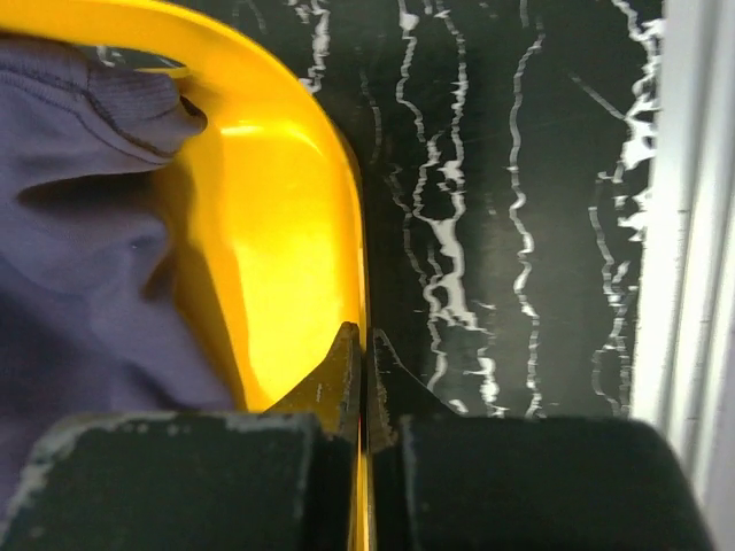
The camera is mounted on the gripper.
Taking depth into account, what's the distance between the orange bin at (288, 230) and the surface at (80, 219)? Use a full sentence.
The orange bin at (288, 230) and the surface at (80, 219) are 0.091 m apart.
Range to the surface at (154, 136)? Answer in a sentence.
The distance from the camera to the surface at (154, 136) comes out to 0.181 m.
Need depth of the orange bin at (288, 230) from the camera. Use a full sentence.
The camera is separated from the orange bin at (288, 230) by 0.224 m.
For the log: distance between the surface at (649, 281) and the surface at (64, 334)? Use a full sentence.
The actual distance between the surface at (649, 281) and the surface at (64, 334) is close to 0.307 m.
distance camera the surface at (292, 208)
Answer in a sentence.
The distance from the camera to the surface at (292, 208) comes out to 0.221 m.
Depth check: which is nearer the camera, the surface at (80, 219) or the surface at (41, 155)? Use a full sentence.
Measured from the camera, the closer of the surface at (80, 219) and the surface at (41, 155) is the surface at (41, 155).
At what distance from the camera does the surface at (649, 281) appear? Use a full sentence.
The z-distance from the camera to the surface at (649, 281) is 0.232 m.
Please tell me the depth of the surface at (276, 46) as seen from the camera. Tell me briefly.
The camera depth at the surface at (276, 46) is 0.208 m.
